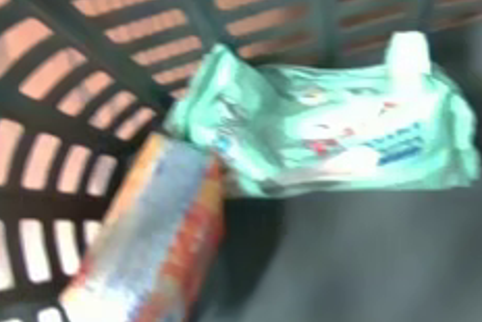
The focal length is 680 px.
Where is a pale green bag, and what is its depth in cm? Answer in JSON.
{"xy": [310, 129], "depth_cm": 25.1}
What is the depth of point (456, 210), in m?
0.284
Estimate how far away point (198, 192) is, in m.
0.237
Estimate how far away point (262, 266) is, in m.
0.291
